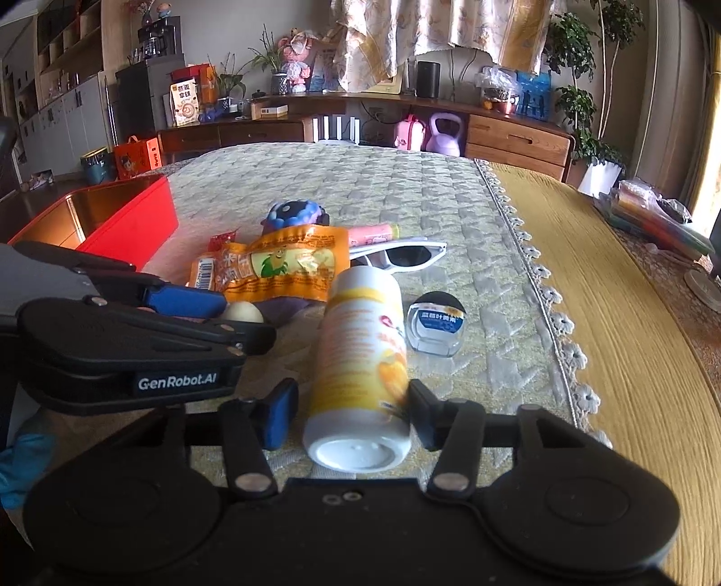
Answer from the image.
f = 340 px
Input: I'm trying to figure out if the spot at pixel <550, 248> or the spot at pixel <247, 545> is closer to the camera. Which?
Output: Going with the spot at pixel <247, 545>.
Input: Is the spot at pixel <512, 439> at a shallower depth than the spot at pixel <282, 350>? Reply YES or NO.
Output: YES
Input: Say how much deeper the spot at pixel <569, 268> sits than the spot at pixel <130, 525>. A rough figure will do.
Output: That's about 10 in.
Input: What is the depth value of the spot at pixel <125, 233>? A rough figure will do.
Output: Around 10 in.
